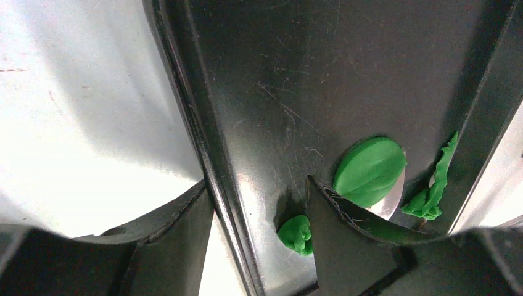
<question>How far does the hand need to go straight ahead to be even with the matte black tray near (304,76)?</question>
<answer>1.4 inches</answer>
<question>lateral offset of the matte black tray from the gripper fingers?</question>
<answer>right: 0.9 inches</answer>
